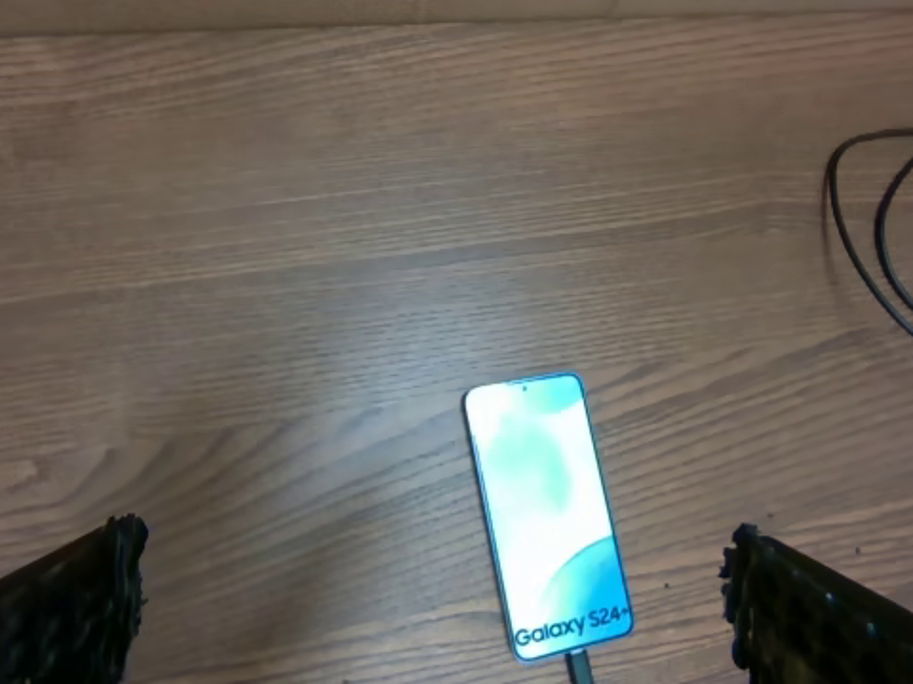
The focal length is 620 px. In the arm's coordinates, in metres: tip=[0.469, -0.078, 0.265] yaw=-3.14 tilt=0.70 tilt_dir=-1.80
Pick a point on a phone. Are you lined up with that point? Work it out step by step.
Phone: at (548, 513)
Spot straight below the gripper: (348, 502)
Gap right in the image ≈ 0.116 m
Gap up in the image ≈ -0.006 m
Image right, in the arm's axes = (cos(yaw), sin(yaw)) = (cos(-3.14), sin(-3.14)) = (-1.000, -0.002)
Image up, in the arm's axes = (-sin(yaw), cos(yaw)) = (0.002, -1.000)
Move = gap right * image right + gap up * image up = 0.116 * (-1.000, -0.002) + (-0.006) * (0.002, -1.000) = (-0.116, 0.006) m
Target = tip + move = (0.469, -0.078) + (-0.116, 0.006) = (0.353, -0.072) m
Length of the move = sqrt((-0.116)^2 + 0.006^2) = 0.116 m
Lined up (within 0.02 m)? 0.116 >= 0.02, so no
